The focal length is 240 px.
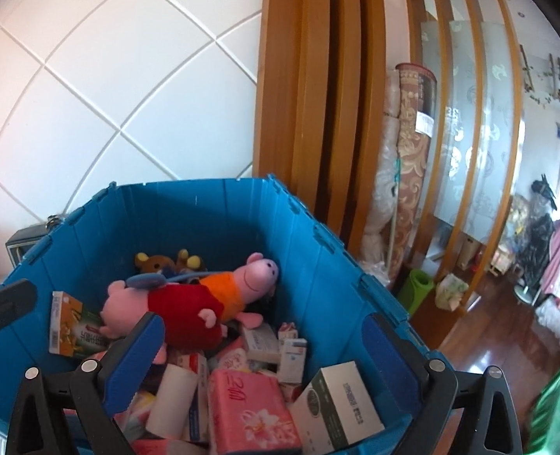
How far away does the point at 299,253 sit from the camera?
1.142 feet

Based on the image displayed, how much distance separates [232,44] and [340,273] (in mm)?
786

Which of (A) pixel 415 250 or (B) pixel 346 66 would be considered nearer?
(B) pixel 346 66

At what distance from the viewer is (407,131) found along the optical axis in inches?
35.32

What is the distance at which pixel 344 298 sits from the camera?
0.232m

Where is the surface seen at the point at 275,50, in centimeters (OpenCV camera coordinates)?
(-0.4, -54.0, 58.6)

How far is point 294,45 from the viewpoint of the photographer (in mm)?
603

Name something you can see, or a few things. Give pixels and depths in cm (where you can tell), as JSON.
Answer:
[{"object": "wooden floor", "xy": [502, 328]}, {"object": "grey-white box", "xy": [338, 406], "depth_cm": 14.6}, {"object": "wooden partition", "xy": [315, 94], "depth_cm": 66.7}, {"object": "blue plastic crate", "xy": [198, 219], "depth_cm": 56.8}]

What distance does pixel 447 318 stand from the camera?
0.973 meters

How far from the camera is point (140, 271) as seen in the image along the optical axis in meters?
0.526

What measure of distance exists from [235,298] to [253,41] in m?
0.802

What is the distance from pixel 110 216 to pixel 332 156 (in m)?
0.694

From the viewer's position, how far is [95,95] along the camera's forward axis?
48.9 cm

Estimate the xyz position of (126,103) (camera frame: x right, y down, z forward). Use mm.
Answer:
(-458, -393, 554)

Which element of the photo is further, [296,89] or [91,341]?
[296,89]

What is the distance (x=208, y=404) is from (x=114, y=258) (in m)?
0.367

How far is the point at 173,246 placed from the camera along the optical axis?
57.2cm

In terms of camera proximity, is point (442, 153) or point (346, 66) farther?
point (442, 153)
